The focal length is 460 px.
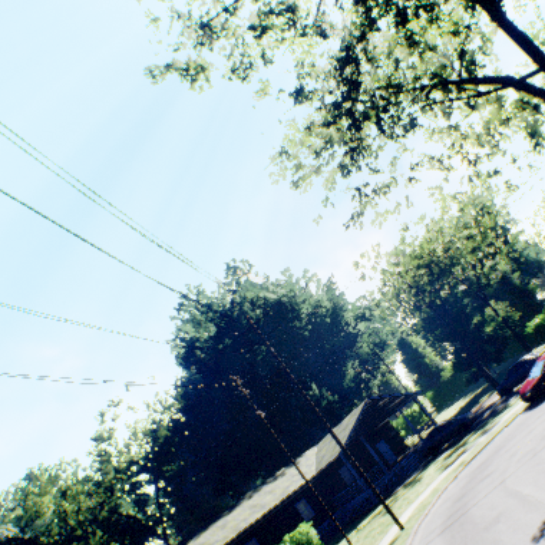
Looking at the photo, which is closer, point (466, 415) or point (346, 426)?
point (466, 415)

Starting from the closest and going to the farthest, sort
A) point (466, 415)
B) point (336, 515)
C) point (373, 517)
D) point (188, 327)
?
point (373, 517)
point (466, 415)
point (336, 515)
point (188, 327)

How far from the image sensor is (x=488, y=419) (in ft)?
94.8

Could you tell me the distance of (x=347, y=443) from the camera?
1317 inches

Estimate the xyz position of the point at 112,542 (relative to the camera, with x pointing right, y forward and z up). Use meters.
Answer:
(-15.59, 45.18, -26.99)

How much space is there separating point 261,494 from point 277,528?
4.24 m

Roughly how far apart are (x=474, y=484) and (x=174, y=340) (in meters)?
53.3

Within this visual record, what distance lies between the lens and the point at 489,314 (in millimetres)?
60668

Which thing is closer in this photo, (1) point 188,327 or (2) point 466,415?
(2) point 466,415

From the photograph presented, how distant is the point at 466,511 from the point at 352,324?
56332 mm

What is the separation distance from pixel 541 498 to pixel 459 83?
1470cm

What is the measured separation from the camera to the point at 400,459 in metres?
36.4

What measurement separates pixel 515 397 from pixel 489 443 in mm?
9526

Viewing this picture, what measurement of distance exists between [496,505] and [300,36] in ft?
52.9

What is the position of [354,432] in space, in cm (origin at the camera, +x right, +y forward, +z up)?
(656, 3430, -1272)

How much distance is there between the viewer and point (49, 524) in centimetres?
5877

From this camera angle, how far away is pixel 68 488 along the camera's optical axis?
1774 inches

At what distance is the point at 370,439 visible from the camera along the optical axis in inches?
1576

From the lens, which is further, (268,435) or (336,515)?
(268,435)

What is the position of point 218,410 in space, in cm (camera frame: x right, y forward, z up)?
(-606, 5396, -1661)

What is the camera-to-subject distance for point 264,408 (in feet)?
165

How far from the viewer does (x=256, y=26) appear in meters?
15.7

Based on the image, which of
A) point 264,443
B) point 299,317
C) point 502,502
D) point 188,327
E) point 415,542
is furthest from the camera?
point 299,317
